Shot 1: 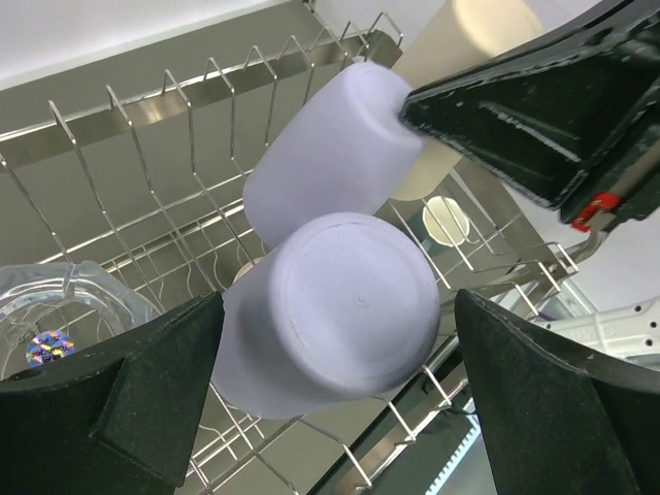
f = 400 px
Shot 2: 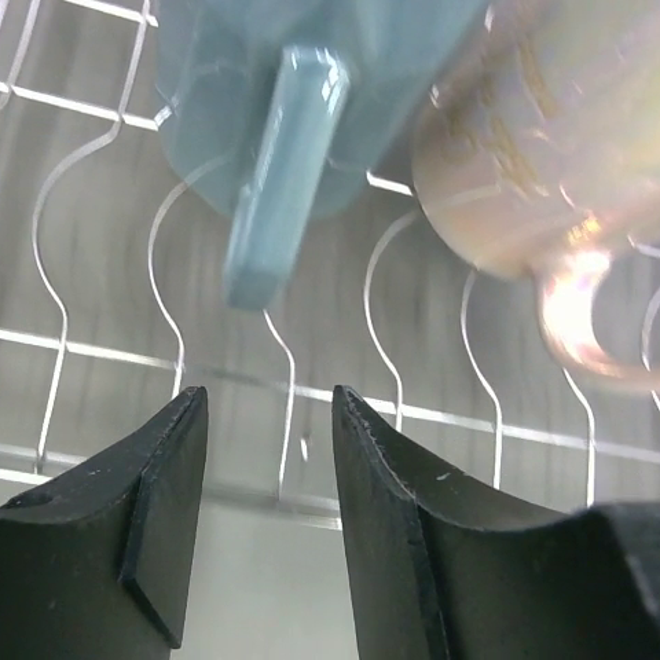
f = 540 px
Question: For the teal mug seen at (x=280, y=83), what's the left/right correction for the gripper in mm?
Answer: Probably 2 millimeters right.

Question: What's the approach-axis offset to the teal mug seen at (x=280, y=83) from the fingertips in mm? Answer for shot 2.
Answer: Close to 29 millimeters.

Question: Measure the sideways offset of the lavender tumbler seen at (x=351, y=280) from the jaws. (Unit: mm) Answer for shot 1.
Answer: About 4 millimeters right.

